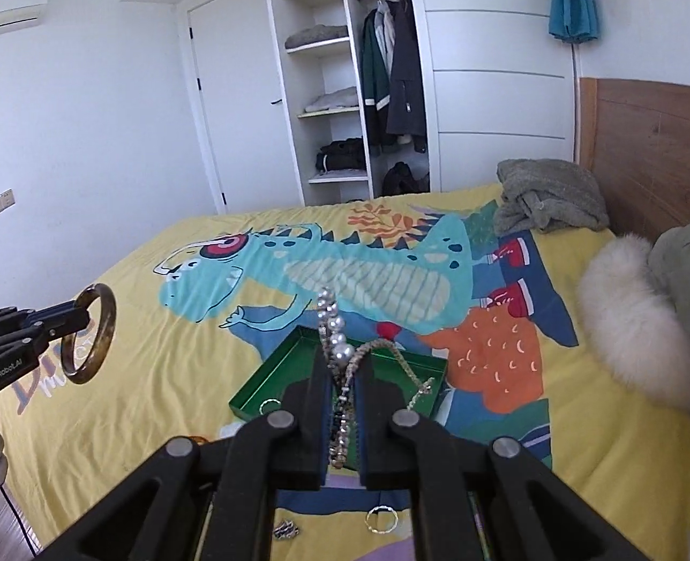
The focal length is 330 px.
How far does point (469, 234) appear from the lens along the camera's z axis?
91.4 cm

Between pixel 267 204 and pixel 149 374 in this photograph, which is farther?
pixel 267 204

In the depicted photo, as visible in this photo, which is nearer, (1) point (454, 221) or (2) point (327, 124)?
(1) point (454, 221)

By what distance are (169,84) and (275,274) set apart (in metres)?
2.211

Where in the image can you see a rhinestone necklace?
(334, 329)

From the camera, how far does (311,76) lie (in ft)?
5.586

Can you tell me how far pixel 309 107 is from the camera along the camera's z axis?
64.24 inches

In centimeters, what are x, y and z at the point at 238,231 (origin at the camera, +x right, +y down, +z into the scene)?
(-42.1, -19.3, 124.5)

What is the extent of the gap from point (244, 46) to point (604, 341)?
8.505 ft

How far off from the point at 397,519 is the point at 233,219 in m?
1.333

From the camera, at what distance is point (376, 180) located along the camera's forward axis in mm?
1740

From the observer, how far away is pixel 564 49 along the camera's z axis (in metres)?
0.946

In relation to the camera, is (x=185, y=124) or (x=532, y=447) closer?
(x=532, y=447)

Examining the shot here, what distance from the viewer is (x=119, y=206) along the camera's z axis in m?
1.791

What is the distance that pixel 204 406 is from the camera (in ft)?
1.722

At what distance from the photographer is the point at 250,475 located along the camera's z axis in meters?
0.056

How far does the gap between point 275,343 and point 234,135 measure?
221.2 cm

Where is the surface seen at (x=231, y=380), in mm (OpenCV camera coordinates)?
(-213, 189, 573)
